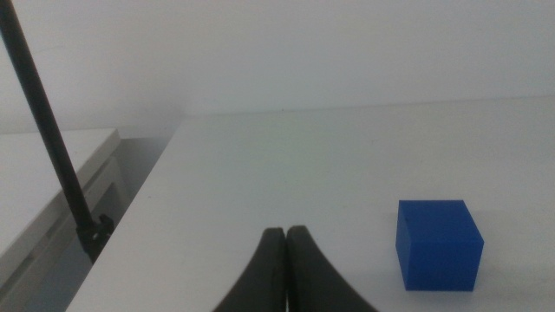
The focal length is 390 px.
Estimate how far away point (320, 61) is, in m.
0.589
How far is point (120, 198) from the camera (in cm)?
62.2
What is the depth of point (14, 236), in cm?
38.2
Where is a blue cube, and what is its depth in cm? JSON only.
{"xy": [438, 245], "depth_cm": 28.1}
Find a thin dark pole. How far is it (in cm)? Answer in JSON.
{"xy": [48, 130], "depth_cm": 40.4}
